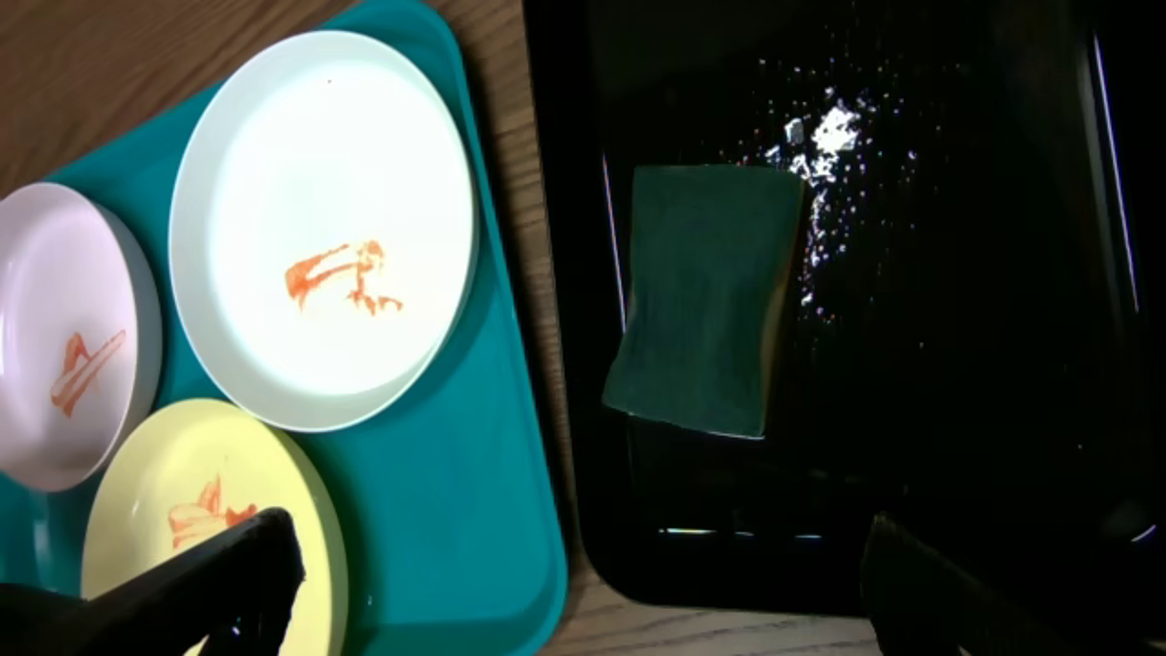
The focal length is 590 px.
How wide does the sponge measure? -> Something like 0.052 m.
What is the true length of the sponge, not its size in pixels? -> Around 0.090 m long.
Please report the distance between the lens and the sponge. -> The camera is 0.201 m from the sponge.
Between the black tray @ (946, 274) and the sponge @ (702, 299), what's the distance? -> Around 0.082 m.
